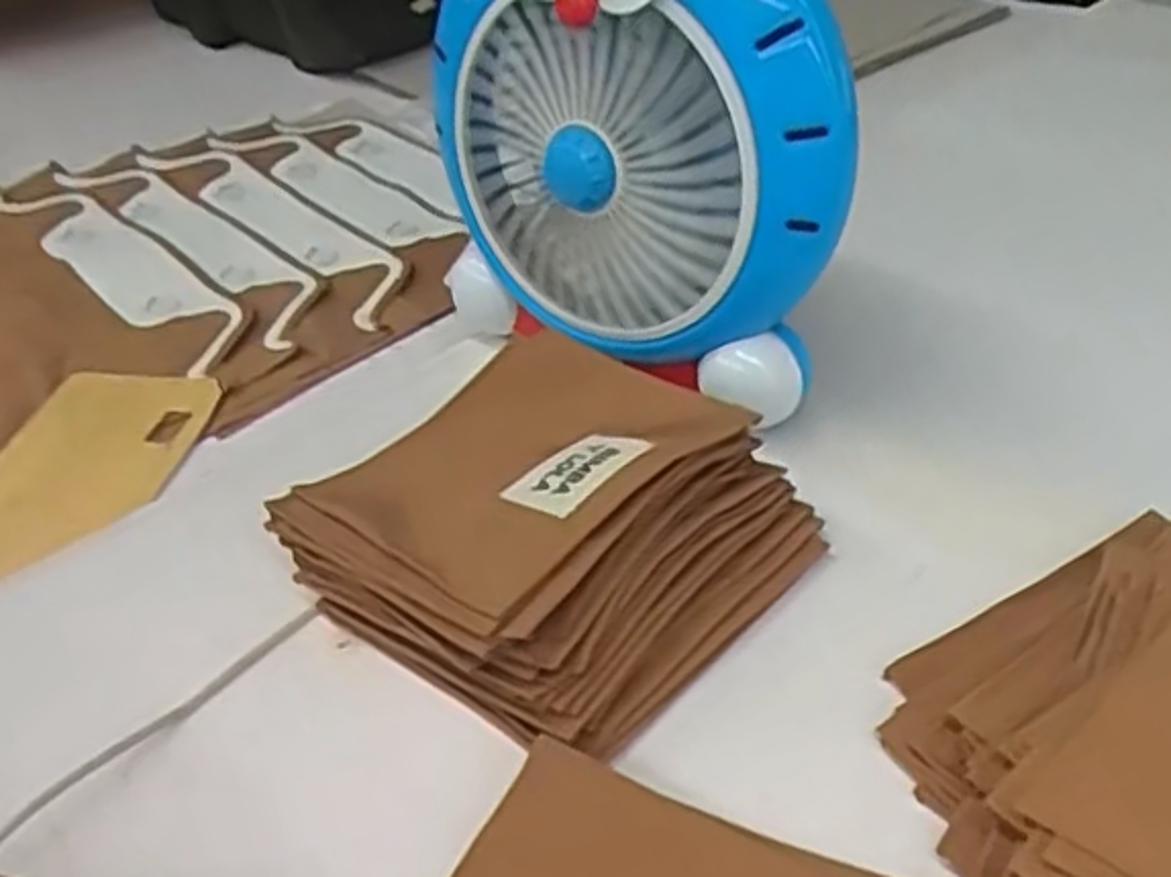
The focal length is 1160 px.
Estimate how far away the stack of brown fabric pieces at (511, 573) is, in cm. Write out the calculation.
Edges: (443, 690), (740, 407)
Actual size: about 18.2 cm
Apparent size = sqrt((740 - 443)^2 + (690 - 407)^2) = 410 px
Distance = focal length * actual size / apparent size = 1160 * 18.2 / 410 = 51.5 cm
